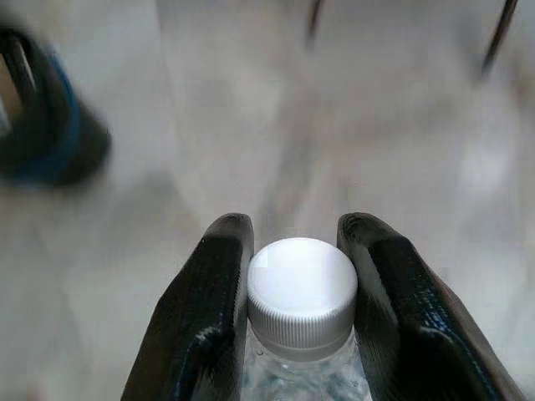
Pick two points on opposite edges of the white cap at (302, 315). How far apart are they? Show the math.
Real size ≈ 3.0 cm
Opposite edges: (302, 238), (302, 361)
Size in the image = 361 - 238 = 123 px
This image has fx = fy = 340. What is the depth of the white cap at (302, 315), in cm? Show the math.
Depth = focal length × real size / size in the image = 340 × 3.0 / 123 = 8.3 cm
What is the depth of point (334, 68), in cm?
86.9
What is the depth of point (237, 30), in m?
0.949
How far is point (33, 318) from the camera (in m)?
0.791
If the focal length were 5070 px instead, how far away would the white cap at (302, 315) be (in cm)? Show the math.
Depth = focal length × real size / size in the image = 5070 × 3.0 / 123 = 123.7 cm
